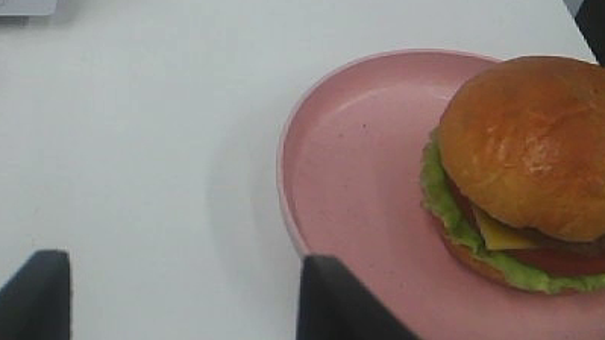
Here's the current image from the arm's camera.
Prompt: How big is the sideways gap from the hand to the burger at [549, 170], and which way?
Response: 161 mm right.

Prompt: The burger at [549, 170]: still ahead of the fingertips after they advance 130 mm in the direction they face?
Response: Yes.

